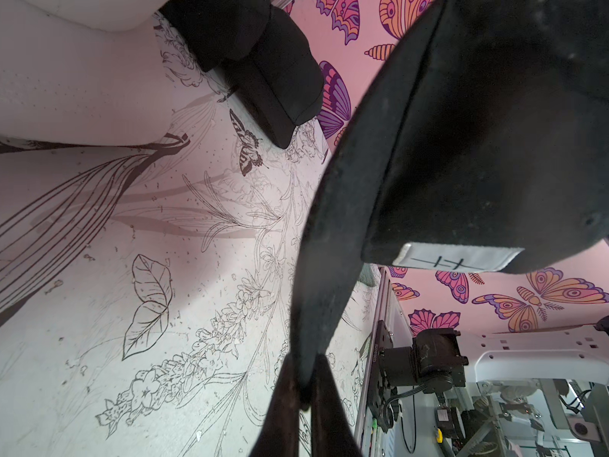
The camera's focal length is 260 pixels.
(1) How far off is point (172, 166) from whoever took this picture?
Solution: Roughly 0.24 meters.
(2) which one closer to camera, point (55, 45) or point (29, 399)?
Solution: Point (29, 399).
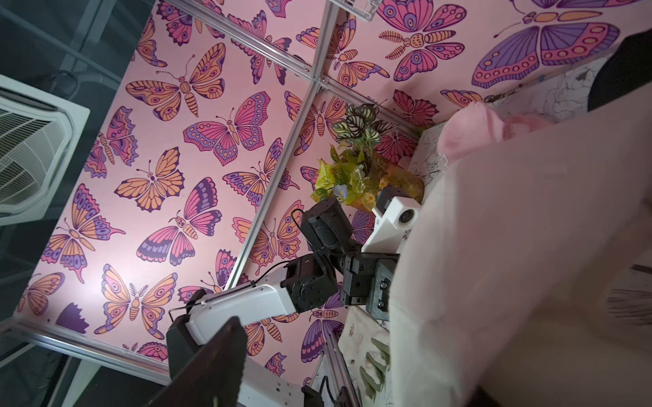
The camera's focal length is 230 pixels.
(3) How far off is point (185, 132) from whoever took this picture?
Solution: Roughly 0.73 meters.
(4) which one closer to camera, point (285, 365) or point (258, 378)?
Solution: Point (258, 378).
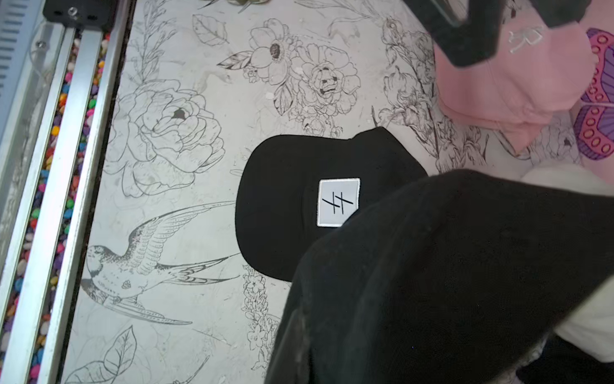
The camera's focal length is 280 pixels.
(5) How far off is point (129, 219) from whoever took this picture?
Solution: Roughly 0.32 meters.
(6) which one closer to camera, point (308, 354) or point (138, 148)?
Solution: Point (308, 354).
